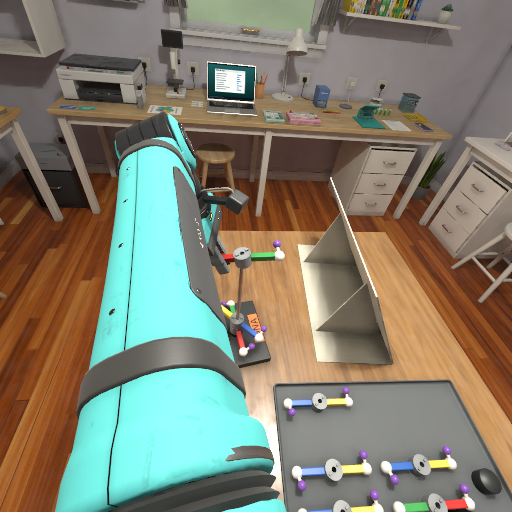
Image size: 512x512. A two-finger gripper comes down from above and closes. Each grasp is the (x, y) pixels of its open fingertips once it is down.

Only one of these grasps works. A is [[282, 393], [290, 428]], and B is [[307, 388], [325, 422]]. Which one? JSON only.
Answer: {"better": "B", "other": "off_balance"}

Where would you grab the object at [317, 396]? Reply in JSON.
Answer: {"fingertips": [[313, 391], [322, 417]]}

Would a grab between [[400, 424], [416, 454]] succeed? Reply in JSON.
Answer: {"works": false, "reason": "finger_hits_object"}

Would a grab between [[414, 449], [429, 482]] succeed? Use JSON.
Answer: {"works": true}

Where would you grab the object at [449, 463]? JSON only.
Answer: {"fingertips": [[408, 449], [424, 484]]}

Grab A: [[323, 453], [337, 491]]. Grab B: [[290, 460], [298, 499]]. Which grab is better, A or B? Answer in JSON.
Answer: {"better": "A", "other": "off_balance"}

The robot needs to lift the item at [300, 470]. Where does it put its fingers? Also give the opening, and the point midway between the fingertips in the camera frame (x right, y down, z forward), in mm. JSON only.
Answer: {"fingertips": [[326, 454], [336, 490]], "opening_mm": 53, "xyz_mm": [139, 400, 520]}

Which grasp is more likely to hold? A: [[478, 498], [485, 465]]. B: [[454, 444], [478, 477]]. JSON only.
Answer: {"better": "A", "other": "finger_hits_object"}

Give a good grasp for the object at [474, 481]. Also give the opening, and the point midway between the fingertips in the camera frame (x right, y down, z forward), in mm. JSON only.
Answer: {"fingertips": [[472, 463], [495, 503]], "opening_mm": 61, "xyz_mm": [433, 431, 533]}

